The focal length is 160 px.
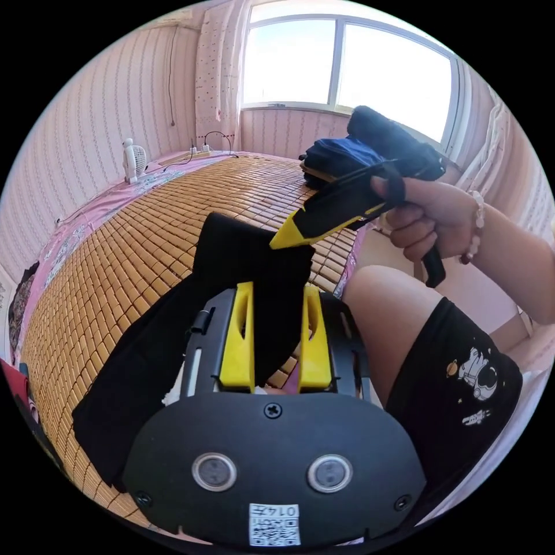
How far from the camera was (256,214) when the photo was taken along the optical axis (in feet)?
1.29

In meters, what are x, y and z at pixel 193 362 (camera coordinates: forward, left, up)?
(0.065, 0.040, -0.038)

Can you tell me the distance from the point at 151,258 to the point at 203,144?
1.10m

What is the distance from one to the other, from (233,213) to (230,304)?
37.0 centimetres

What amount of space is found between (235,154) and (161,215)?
75.6 centimetres

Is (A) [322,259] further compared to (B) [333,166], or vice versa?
(B) [333,166]

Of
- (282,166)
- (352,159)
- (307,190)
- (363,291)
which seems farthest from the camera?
(282,166)

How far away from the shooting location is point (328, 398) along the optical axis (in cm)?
4.8

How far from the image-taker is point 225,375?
0.200ft

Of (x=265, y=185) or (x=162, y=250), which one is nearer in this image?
(x=162, y=250)

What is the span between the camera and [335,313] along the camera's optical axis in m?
0.09

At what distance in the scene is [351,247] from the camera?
0.34 metres

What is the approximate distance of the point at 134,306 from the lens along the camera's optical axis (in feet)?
0.73

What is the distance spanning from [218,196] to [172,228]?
192 mm

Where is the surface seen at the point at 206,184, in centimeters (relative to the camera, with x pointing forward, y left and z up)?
(53.2, 28.6, 38.4)

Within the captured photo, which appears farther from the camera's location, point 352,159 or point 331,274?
point 352,159

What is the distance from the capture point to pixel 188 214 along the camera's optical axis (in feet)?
1.30

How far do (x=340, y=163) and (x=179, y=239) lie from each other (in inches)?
19.37

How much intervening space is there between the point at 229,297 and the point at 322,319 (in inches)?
2.31

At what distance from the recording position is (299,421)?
0.04 m

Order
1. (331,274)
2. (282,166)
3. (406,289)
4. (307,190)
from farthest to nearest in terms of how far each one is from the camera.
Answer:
(282,166)
(307,190)
(331,274)
(406,289)

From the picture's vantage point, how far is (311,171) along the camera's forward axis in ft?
1.60

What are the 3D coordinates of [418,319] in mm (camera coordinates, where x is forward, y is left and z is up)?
(157, -177, -47)
